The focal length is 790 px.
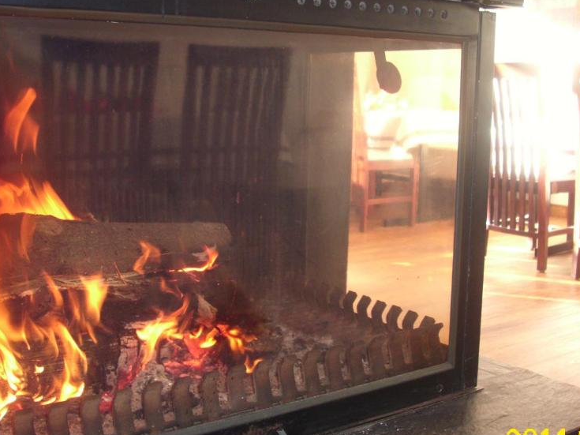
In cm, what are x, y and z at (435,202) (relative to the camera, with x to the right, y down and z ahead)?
(25, -3, 132)

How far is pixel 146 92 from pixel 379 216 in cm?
44

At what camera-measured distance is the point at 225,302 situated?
1228mm

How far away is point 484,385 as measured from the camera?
1404 mm

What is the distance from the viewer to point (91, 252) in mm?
1125

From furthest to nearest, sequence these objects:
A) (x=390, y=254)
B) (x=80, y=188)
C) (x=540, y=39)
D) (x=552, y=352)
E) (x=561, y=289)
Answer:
(x=540, y=39) > (x=561, y=289) > (x=552, y=352) > (x=390, y=254) > (x=80, y=188)

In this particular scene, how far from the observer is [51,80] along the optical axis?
103 centimetres

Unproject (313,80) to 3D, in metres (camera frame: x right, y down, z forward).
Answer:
(0.04, -0.22, 1.24)

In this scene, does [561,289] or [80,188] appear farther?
[561,289]

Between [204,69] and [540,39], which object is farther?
[540,39]

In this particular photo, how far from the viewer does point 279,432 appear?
1.16 meters

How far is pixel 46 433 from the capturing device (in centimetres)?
107

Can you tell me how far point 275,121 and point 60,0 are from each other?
408mm

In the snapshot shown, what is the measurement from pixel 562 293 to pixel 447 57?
6.49 feet

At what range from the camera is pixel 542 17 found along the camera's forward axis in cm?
506

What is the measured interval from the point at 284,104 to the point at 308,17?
0.18 m

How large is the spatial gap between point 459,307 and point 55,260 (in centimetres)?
66

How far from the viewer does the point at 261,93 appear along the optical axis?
1.22m

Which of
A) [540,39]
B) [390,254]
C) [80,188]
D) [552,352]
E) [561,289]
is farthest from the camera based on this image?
[540,39]

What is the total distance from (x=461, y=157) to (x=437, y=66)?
6.0 inches

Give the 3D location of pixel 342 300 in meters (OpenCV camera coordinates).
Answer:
(0.09, 0.14, 1.38)

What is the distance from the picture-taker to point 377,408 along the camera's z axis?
126 centimetres
